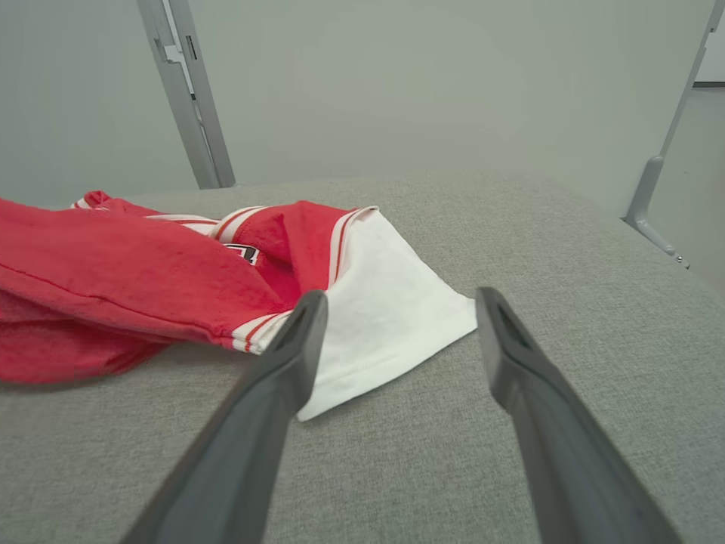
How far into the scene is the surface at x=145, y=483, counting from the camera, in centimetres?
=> 17.5 centimetres.
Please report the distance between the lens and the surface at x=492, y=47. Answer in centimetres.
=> 66.1 centimetres.
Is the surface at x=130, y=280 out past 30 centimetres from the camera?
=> No.
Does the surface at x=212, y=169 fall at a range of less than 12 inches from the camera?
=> No.
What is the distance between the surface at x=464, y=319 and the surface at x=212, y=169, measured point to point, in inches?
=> 26.4 inches.
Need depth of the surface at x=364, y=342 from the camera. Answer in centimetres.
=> 22.0 centimetres.
